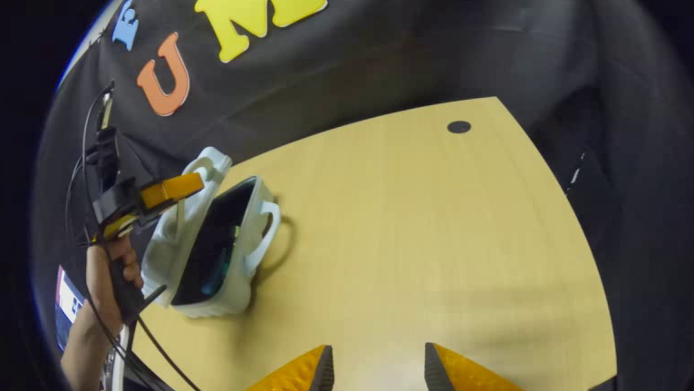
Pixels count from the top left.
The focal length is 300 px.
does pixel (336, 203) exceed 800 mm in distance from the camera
no

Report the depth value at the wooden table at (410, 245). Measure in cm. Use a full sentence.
The camera is separated from the wooden table at (410, 245) by 38.5 cm.

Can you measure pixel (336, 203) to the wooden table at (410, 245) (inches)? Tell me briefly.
Straight-line distance, pixel (336, 203) to the wooden table at (410, 245): 7.3 in.

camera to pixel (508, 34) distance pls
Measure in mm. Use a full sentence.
The camera sees pixel (508, 34) at a depth of 507 mm.

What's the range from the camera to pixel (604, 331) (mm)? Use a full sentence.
Pixel (604, 331) has a depth from the camera of 177 mm.

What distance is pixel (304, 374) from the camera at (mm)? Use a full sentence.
Relative to the camera, pixel (304, 374) sits at a depth of 104 mm.

